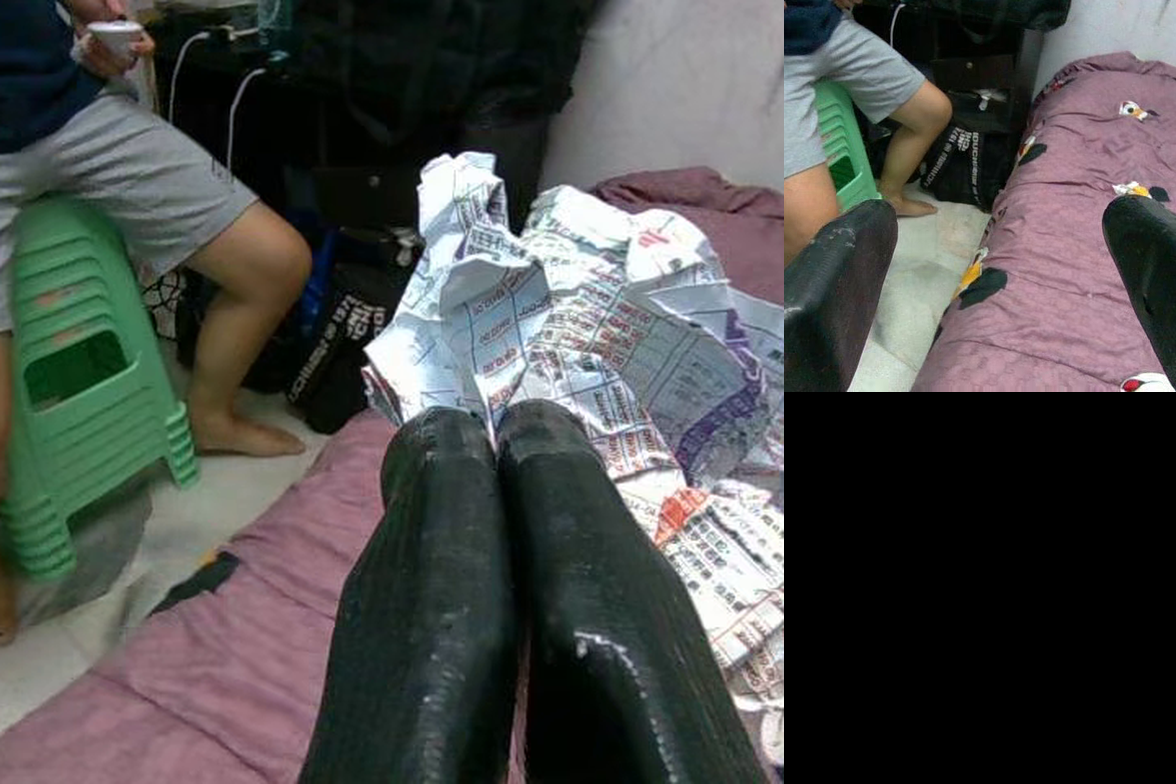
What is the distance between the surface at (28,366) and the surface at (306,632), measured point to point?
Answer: 0.667 m.
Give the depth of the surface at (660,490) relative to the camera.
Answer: 0.121 m.
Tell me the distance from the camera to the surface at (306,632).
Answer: 0.512 m.
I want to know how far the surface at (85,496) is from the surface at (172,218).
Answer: 0.453 m.
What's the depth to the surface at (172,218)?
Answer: 0.938 m.
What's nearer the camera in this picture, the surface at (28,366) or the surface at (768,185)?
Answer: The surface at (28,366).
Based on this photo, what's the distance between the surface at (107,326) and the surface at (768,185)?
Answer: 1.125 m.
